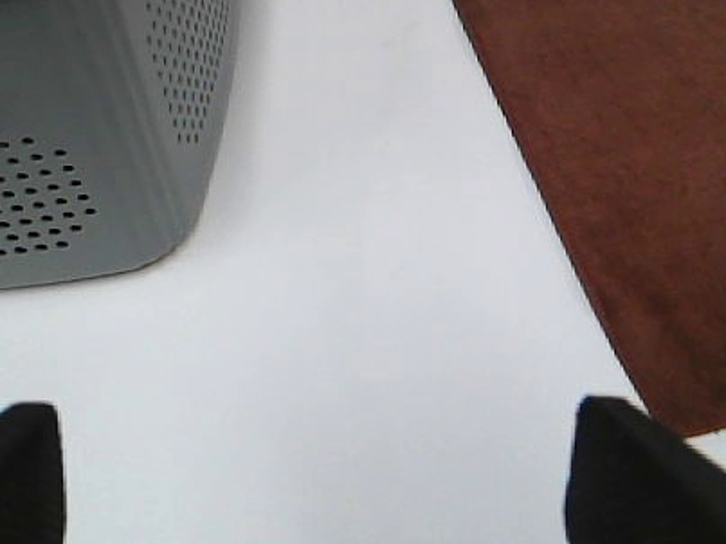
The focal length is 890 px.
the spot at (x=157, y=110) range from camera (millimetres): 338
the spot at (x=308, y=184) camera depth (millimetres): 408
distance the spot at (x=644, y=379) to the spot at (x=157, y=110) (millimetres): 209
est. distance the spot at (x=155, y=173) to the spot at (x=546, y=289) (millimetres): 164
the spot at (x=80, y=92) to the spot at (x=308, y=184) dist (millimetres): 129
depth to the spot at (x=80, y=92) (millimetres): 305
depth at the spot at (x=546, y=289) (millimetres): 364
